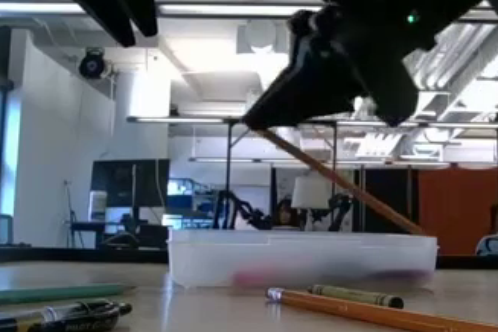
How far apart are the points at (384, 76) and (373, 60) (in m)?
0.012
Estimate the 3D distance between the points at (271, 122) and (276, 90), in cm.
2.4
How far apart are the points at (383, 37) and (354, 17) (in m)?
0.064
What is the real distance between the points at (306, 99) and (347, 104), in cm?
3.3
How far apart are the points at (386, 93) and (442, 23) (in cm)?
10.4
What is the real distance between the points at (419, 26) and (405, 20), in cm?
1.2
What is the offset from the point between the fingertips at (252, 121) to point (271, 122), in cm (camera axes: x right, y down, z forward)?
1.5, 0.2, -0.5
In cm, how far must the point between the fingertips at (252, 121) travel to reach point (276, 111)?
2.2
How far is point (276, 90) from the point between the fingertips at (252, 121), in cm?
3.1
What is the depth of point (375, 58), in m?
0.284
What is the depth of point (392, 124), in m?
0.305
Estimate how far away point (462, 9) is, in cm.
35.9
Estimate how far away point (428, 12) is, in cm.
34.7
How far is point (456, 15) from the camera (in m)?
0.361
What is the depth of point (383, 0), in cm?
34.5
